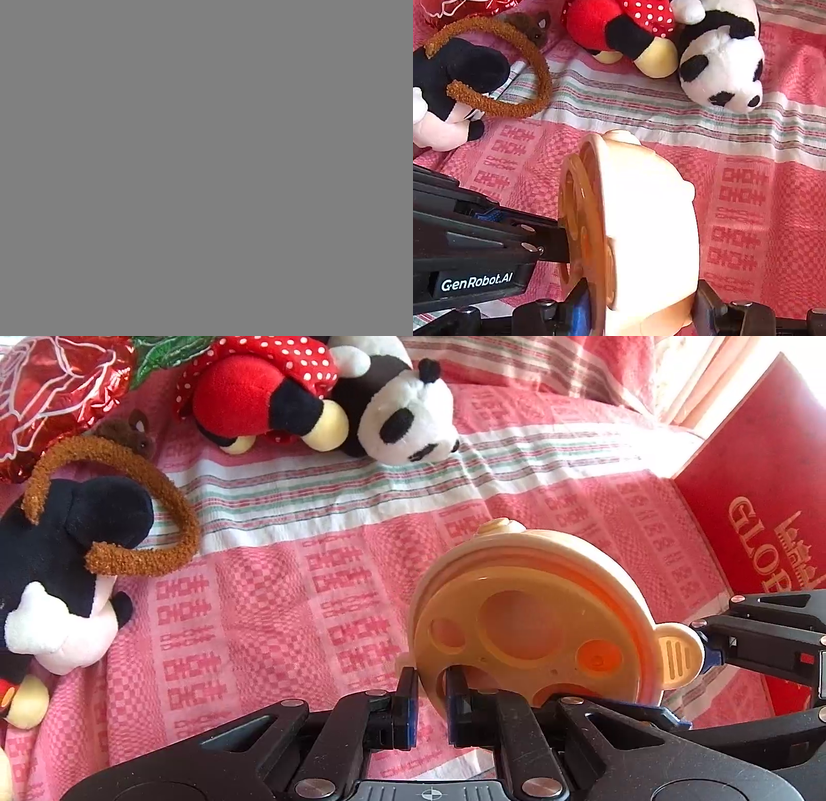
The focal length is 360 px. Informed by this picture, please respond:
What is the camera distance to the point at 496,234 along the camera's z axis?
0.130 m

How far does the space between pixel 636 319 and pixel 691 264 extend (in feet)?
0.084

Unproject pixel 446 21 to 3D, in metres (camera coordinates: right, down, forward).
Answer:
(-0.178, -0.152, 0.325)

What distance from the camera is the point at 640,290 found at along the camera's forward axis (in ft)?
0.344

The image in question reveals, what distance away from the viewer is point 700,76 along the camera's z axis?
0.275 metres

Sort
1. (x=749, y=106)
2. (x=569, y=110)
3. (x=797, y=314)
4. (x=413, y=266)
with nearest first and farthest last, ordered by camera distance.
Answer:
(x=413, y=266)
(x=797, y=314)
(x=749, y=106)
(x=569, y=110)

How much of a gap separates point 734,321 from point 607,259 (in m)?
0.041

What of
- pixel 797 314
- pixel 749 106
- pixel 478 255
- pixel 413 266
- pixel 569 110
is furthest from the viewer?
pixel 569 110

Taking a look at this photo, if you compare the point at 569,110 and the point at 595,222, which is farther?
the point at 569,110

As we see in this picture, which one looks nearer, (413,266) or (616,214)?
(413,266)

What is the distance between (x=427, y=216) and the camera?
116 millimetres

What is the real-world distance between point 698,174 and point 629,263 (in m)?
0.199

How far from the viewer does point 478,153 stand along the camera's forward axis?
337 mm

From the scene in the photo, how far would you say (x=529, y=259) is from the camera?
5.10 inches

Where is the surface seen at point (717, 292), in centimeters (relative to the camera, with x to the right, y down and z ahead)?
(6.8, 8.6, 23.8)

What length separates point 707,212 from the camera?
274 millimetres

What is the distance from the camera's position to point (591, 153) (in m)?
0.127

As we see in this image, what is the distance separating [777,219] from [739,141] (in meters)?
0.080

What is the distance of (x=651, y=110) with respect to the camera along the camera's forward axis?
1.123 ft

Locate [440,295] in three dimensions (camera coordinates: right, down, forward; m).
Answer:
(-0.052, 0.035, 0.091)

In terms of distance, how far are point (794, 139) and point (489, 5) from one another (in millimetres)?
318

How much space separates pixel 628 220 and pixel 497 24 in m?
0.321

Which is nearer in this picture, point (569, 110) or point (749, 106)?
point (749, 106)
